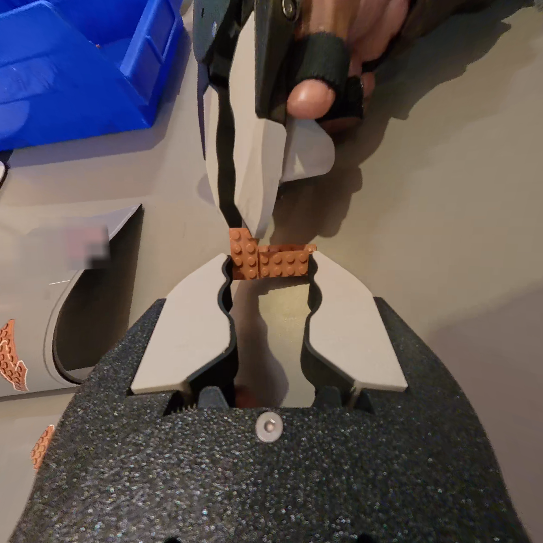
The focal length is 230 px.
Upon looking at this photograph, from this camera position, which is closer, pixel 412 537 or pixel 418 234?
pixel 412 537

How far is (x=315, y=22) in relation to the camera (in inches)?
3.83

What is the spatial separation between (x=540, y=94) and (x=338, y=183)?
15.4 centimetres

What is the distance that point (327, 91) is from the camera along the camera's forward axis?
0.101m

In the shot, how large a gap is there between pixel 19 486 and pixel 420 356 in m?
0.241

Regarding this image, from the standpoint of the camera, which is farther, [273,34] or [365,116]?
[365,116]

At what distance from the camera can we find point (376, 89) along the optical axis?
0.199 m

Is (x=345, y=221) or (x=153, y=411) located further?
(x=345, y=221)

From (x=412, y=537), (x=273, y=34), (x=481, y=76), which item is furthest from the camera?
(x=481, y=76)

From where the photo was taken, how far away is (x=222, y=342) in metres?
0.074

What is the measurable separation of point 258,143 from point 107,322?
0.175 metres

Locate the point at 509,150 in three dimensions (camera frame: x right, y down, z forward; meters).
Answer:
(0.163, -0.082, 0.156)

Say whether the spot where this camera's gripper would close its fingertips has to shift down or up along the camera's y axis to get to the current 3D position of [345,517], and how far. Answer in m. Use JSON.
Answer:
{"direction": "down", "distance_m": 0.051}

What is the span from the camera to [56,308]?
133mm

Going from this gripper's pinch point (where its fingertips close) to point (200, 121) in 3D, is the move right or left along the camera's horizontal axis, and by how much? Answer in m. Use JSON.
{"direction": "left", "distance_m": 0.049}

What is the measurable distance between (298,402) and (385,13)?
0.740ft

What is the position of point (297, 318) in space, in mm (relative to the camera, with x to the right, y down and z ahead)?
(17, 31, 149)

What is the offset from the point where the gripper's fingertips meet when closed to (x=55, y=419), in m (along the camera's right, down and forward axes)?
(-0.140, 0.106, 0.005)

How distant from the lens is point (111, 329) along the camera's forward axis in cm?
17.7

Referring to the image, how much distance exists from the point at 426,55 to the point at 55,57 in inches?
12.17

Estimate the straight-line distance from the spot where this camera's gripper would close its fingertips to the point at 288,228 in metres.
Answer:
0.040

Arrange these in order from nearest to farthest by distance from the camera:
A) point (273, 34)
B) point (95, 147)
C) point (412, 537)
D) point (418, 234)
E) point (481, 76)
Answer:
point (412, 537)
point (273, 34)
point (418, 234)
point (481, 76)
point (95, 147)

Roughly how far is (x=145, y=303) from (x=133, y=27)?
0.397m

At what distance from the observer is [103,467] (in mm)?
44

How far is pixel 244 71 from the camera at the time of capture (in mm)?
102

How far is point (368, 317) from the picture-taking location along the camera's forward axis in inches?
3.25

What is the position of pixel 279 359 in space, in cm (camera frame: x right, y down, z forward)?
(0.5, 5.5, 14.4)
